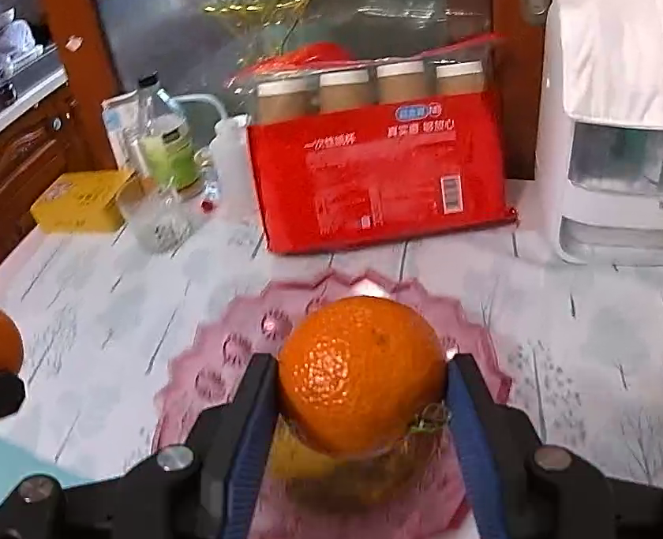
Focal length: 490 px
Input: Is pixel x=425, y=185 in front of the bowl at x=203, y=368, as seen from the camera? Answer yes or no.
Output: no
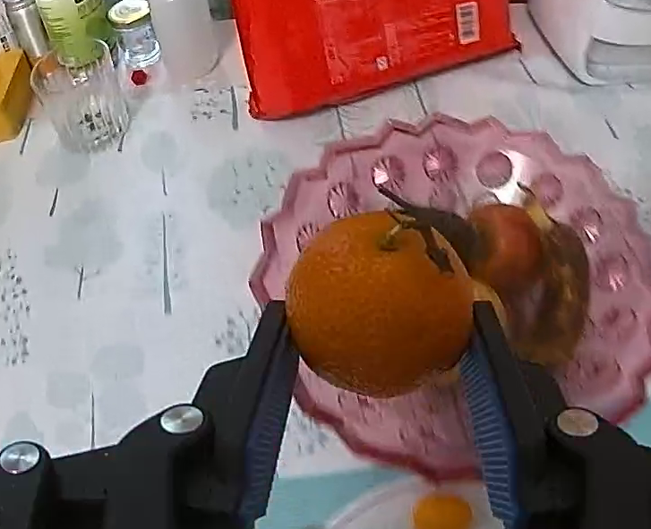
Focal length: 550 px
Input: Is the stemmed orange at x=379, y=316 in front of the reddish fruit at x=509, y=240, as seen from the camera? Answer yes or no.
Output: yes
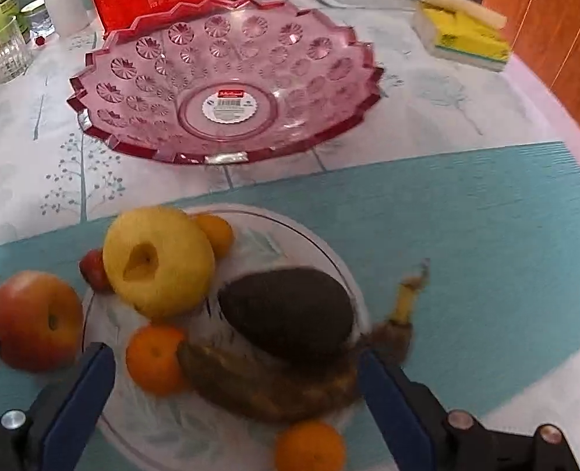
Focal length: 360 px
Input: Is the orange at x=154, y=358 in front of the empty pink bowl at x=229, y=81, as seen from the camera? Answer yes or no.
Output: yes
